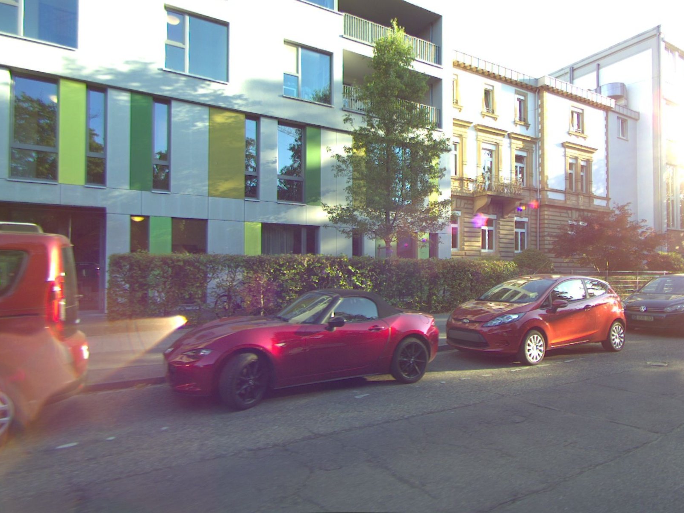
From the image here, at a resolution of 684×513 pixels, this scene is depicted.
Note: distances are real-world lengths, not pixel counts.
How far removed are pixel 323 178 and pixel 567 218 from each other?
562 inches

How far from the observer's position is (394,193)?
14697mm

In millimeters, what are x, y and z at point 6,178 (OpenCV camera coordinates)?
(-9255, -2074, 11931)

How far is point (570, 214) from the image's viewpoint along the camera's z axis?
26208 millimetres

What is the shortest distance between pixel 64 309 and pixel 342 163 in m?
12.0

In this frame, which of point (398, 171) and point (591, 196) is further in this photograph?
point (591, 196)

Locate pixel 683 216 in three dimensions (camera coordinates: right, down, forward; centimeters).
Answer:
(2585, -295, 3108)

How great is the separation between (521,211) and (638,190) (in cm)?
1207

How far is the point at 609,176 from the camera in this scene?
2847cm

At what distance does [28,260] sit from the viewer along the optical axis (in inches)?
151

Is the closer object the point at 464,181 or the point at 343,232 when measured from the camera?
the point at 343,232

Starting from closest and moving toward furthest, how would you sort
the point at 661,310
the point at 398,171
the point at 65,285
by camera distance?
the point at 65,285 < the point at 661,310 < the point at 398,171

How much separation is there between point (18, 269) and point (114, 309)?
613 centimetres

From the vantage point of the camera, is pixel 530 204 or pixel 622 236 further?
pixel 530 204

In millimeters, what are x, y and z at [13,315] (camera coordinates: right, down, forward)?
(-2833, 492, 3720)

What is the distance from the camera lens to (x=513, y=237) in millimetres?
25786

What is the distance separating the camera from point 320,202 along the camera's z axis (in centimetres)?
1648

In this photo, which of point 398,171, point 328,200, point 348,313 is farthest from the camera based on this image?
point 328,200

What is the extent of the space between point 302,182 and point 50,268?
12.8 metres

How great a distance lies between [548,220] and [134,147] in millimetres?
22231

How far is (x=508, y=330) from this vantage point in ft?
22.0

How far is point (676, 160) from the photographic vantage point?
98.8 feet

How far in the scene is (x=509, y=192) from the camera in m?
22.6
